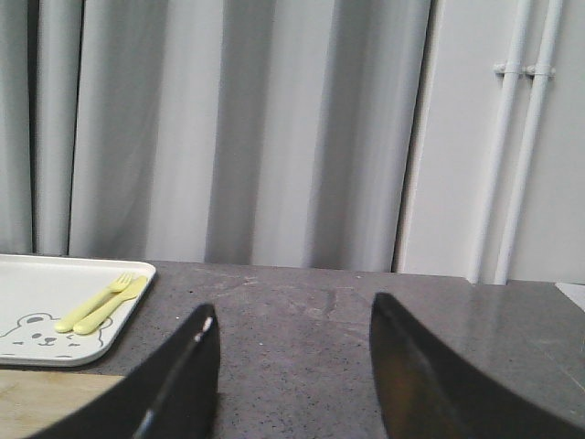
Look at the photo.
Measured from the fingertips, the wooden cutting board @ <35, 398> is 36.5 centimetres away.
